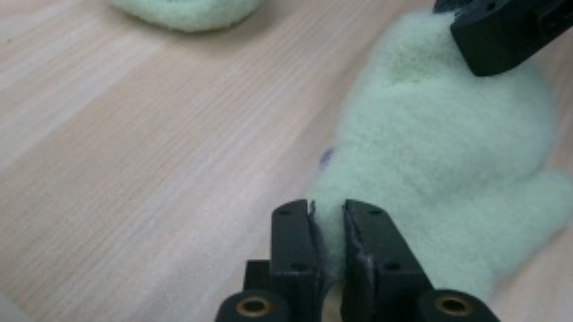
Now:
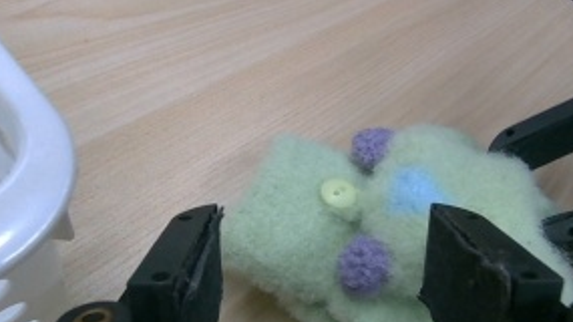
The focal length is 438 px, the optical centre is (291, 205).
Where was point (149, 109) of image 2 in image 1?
[91, 98]
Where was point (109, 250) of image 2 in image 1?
[72, 259]
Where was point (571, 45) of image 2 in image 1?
out of view
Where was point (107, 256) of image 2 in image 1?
[71, 266]
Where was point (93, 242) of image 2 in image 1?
[53, 254]
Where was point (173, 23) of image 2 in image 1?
out of view
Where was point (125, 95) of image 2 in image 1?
[62, 89]
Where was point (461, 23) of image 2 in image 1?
out of view
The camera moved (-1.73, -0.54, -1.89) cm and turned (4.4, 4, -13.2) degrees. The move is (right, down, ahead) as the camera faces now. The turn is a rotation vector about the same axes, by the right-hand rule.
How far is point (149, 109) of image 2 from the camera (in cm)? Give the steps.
Match in image 1: (91, 98)
Lens distortion: small
With the camera's turn undone = (91, 98) rotated by (-4.4, -4, 13.2) degrees = (84, 83)
Shift in x = 84 − 149 = -65 px
Pixels from centre = 84 − 291 = -207 px
Depth = (focal length × move right − pixels from centre × move ahead) / shift = (438 × (-1.73) − (-207) × (-1.89)) / (-65) = (-757.74 − 391.23) / (-65) = -1148.97 / (-65) = 17.7 cm
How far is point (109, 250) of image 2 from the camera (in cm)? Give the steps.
Match in image 1: (72, 259)
Lens distortion: small
With the camera's turn undone = (72, 259) rotated by (-4.4, -4, 13.2) degrees = (20, 238)
Shift in x = 20 − 109 = -89 px
Pixels from centre = 20 − 291 = -271 px
Depth = (focal length × move right − pixels from centre × move ahead) / shift = (438 × (-1.73) − (-271) × (-1.89)) / (-89) = (-757.74 − 512.19) / (-89) = -1269.93 / (-89) = 14.3 cm
